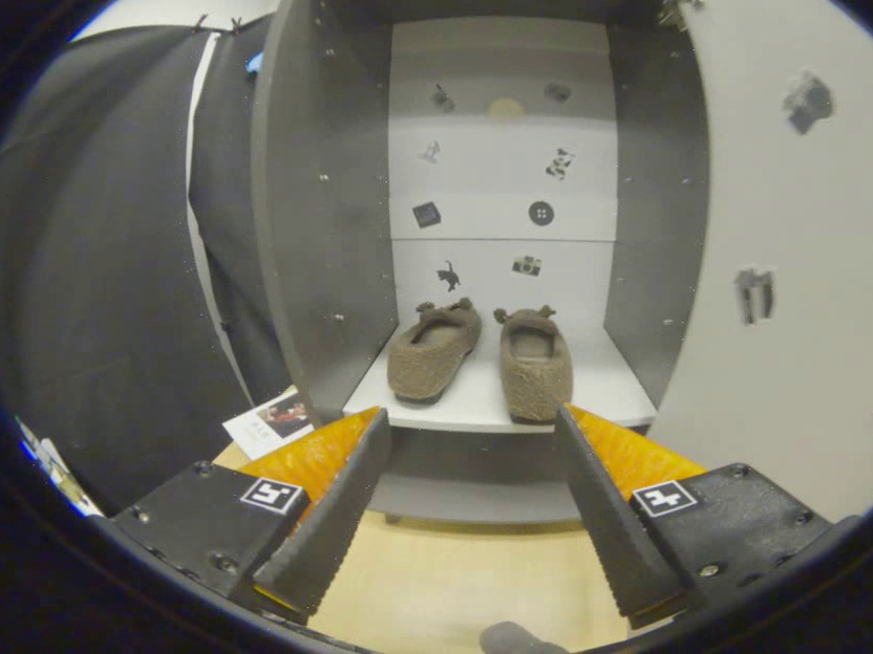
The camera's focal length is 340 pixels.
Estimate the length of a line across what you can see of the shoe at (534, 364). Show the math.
Real size ~ 6.5 cm
Endpoints: (501, 368), (570, 361)
Size in the image = sqrt((570 - 501)**2 + (368 - 361)**2) = 69 px
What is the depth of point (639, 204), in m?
0.380
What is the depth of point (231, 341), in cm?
83.6
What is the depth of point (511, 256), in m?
0.504
